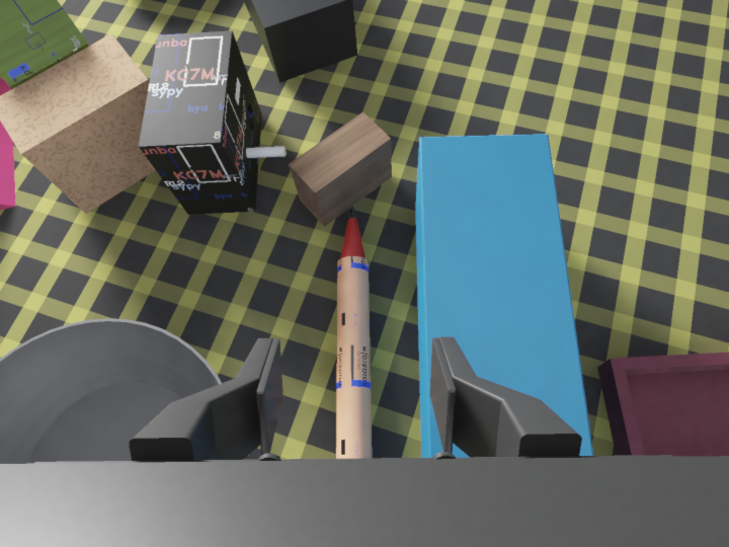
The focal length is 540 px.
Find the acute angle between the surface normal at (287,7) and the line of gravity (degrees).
Around 0 deg.

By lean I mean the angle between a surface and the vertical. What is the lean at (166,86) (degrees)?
Around 90 deg.

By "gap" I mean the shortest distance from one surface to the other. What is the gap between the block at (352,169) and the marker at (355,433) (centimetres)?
Around 0.4 cm.

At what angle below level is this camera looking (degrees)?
Around 67 deg.

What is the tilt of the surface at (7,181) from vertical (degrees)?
Around 48 deg.

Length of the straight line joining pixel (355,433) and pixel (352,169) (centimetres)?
Around 13.1 cm.

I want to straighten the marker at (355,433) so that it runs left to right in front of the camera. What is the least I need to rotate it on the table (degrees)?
Around 89 deg.

